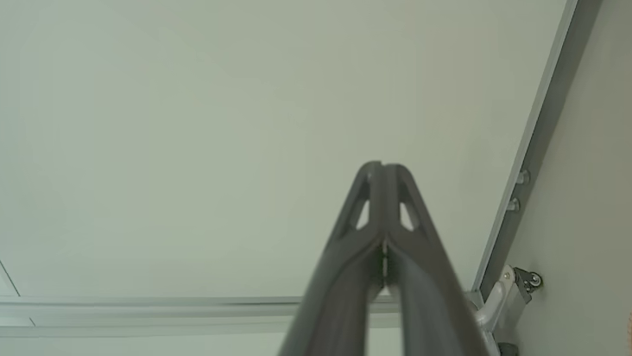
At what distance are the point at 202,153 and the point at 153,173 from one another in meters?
0.115

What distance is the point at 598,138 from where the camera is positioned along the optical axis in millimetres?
700

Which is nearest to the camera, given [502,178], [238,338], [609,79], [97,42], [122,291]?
[609,79]

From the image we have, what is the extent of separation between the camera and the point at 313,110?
0.815 meters

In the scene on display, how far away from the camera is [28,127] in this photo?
0.849 meters

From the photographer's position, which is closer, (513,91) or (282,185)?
(513,91)

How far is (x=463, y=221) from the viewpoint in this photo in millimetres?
986

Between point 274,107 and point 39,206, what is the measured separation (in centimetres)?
56.1

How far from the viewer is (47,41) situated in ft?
2.446

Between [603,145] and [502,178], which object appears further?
[502,178]

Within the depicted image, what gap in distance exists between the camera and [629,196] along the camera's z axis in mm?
629

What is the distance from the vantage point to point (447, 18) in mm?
698

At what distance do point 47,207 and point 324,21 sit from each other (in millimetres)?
714

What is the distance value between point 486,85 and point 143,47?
625 millimetres

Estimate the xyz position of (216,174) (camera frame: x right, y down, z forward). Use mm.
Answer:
(-204, -10, 910)

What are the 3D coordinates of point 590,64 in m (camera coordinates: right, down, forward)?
(0.510, -0.210, 0.716)

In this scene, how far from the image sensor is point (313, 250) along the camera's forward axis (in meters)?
1.034

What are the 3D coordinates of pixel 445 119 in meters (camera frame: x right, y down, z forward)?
(0.258, -0.116, 0.820)

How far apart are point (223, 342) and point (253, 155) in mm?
443

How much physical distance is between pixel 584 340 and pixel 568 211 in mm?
242

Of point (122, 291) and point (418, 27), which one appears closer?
point (418, 27)

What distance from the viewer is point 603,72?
678mm

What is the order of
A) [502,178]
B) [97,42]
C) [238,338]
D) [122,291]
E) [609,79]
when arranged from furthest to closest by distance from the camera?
[122,291] > [238,338] > [502,178] > [97,42] > [609,79]
